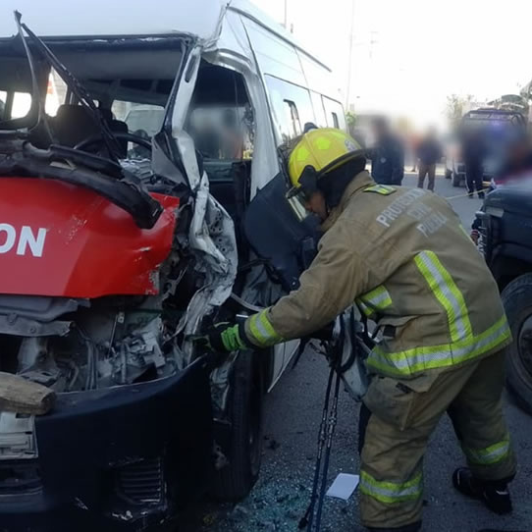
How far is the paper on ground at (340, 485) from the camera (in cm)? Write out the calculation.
Endpoints: (325, 495), (358, 475)
Real size ≈ 19.4 cm
Size in pixels = √((358 - 325)² + (495 - 475)²) = 39 px
Focal length ≈ 650 px
Distance = focal length · real size / size in pixels = 650 · 19.4 / 39 = 323.3 cm
